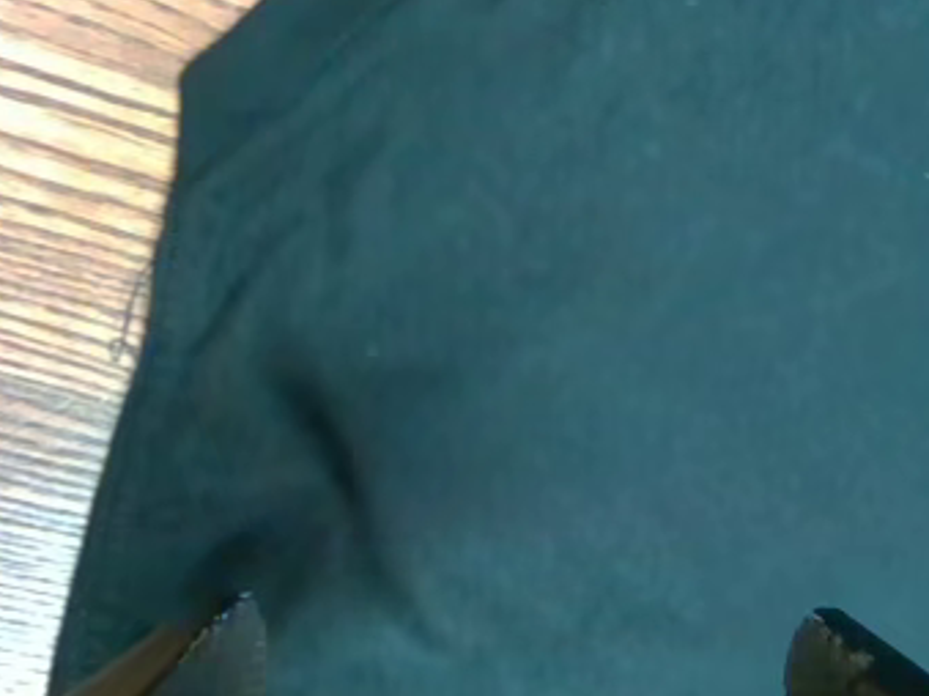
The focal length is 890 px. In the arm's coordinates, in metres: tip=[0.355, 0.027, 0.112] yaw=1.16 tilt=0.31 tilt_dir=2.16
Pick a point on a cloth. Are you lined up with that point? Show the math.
Cloth: pixel (782, 250)
Where the gripper would land: (441, 367)
Offset right in the picture ≈ 0.084 m
Offset up in the picture ≈ 0.028 m
Picture right, in the arm's axes = (cos(yaw), sin(yaw)) = (cos(1.16), sin(1.16)) = (0.399, 0.917)
Picture up, in the arm's axes = (-sin(yaw), cos(yaw)) = (-0.917, 0.399)
Move = offset right · picture right + offset up · picture up = 0.084 · (0.399, 0.917) + 0.028 · (-0.917, 0.399) = (0.008, 0.088) m
Goal = tip + move = (0.355, 0.027) + (0.008, 0.088) = (0.363, 0.115) m
Length of the move = √(0.008² + 0.088²) = 0.088 m
Lined up (within 0.02 m)? 0.088 ≥ 0.02, so no
